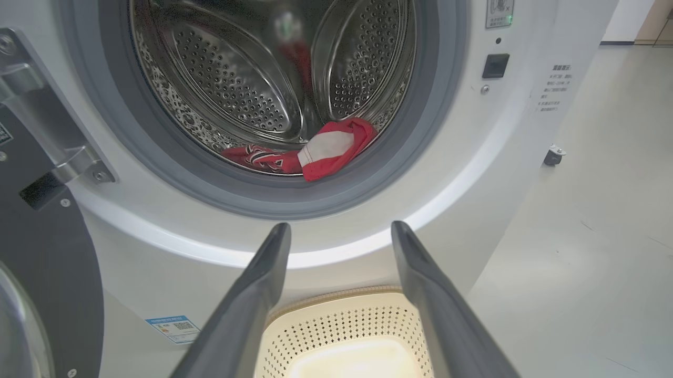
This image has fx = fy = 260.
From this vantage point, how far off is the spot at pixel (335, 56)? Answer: 50.5 cm
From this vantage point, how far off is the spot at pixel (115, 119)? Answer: 22.0 cm
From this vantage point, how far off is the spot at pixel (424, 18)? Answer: 22.0 cm
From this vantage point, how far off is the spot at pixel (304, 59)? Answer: 50.1 cm
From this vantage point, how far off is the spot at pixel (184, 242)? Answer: 30.9 cm
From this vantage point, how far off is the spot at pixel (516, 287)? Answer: 61.4 cm
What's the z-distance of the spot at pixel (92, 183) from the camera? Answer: 25.0 cm
